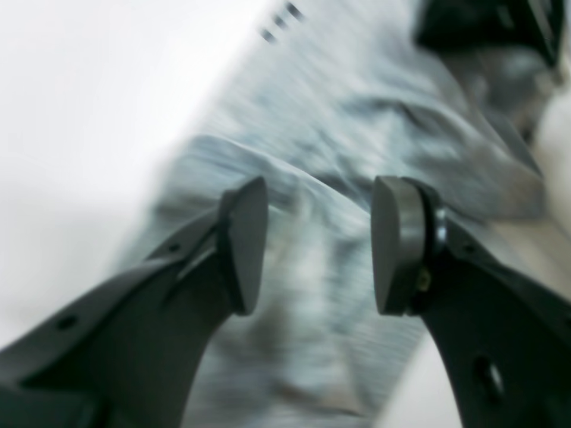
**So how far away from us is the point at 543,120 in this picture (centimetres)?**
About 23.3 cm.

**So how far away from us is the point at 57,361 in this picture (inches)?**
About 2.1 in.

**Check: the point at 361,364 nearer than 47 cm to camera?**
yes

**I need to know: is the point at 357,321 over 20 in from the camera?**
no

